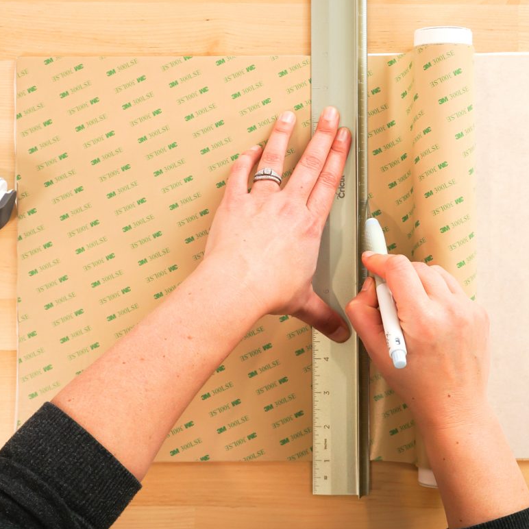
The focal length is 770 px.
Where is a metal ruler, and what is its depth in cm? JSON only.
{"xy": [352, 187], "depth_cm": 57.7}
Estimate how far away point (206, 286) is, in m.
0.506
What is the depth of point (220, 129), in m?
0.599
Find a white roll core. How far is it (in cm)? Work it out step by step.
Location: (443, 35)
Edges: (415, 36), (471, 35)
Apparent span = sqrt((471 - 415)**2 + (36 - 35)**2) = 56 px
True span ~ 4.0 cm
Depth = focal length * true span / apparent span = 770 * 4.0 / 56 = 55.0 cm
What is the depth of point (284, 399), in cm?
59.4
